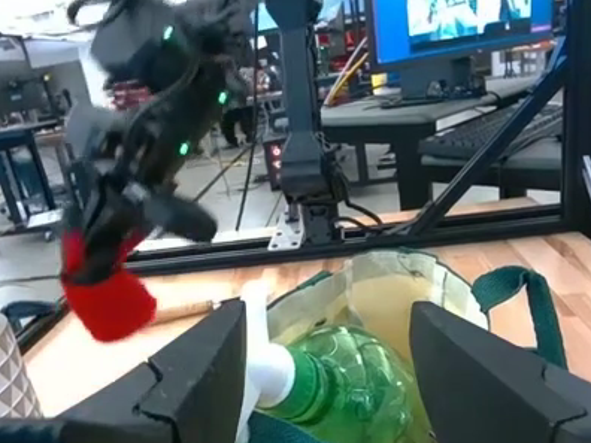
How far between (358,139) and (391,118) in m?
0.09

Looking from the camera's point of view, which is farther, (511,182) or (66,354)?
(511,182)

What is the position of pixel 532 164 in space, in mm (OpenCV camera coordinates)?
(400, -96, 825)

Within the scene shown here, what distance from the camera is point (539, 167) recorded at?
0.82 metres

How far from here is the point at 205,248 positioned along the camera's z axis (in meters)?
0.81

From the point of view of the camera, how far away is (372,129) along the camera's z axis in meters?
1.05

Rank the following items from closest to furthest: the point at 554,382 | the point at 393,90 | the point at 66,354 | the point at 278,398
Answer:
the point at 554,382
the point at 278,398
the point at 66,354
the point at 393,90

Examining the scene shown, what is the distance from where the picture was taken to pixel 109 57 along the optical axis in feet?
1.20

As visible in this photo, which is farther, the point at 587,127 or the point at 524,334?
the point at 587,127

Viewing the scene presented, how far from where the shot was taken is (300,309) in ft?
0.99

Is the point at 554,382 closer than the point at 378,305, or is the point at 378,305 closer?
the point at 554,382

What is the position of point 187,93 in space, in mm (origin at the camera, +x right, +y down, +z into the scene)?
(-91, -108, 408)

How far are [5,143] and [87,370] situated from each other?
4169mm

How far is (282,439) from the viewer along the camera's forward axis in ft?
0.60

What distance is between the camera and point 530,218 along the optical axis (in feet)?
2.36

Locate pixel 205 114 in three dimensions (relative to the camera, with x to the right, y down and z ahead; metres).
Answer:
(-0.080, -0.094, 0.427)

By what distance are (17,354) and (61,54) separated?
16.771 ft

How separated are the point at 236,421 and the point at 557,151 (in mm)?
901

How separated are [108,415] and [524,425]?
0.05 metres

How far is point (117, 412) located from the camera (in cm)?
5.9

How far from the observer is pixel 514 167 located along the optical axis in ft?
2.76

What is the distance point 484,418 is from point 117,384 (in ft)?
0.18

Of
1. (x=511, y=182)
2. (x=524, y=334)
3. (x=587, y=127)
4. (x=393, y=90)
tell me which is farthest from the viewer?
(x=393, y=90)
